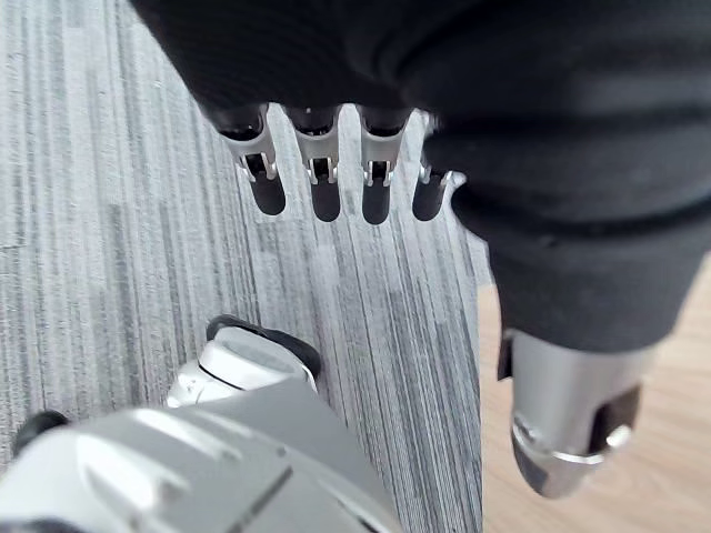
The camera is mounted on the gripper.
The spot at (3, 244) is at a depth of nineteen inches.
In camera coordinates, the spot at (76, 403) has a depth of nineteen inches.
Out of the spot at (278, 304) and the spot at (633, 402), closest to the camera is the spot at (633, 402).
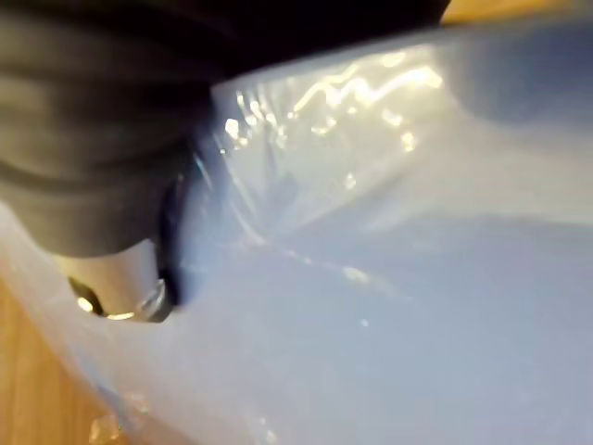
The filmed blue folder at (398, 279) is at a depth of three inches.
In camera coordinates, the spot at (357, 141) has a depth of three inches.
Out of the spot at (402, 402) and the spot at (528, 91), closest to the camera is the spot at (528, 91).
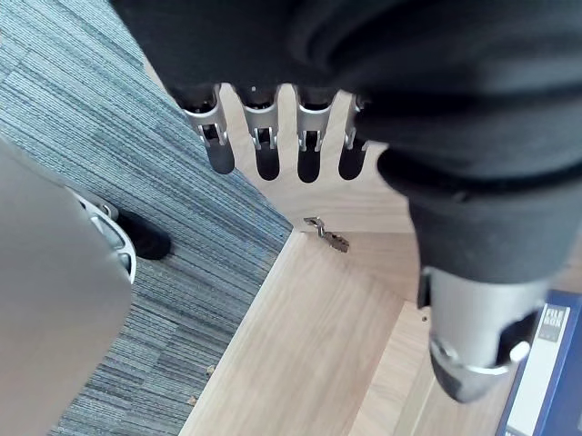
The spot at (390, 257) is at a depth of eighteen inches.
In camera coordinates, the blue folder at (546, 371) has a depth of ten inches.
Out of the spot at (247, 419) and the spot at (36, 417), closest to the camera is the spot at (36, 417).
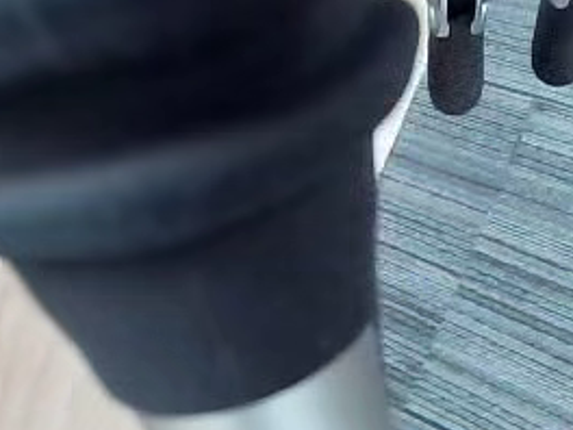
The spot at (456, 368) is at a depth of twenty-three inches.
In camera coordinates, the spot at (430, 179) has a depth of twenty-five inches.
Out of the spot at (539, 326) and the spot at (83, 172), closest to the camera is the spot at (83, 172).
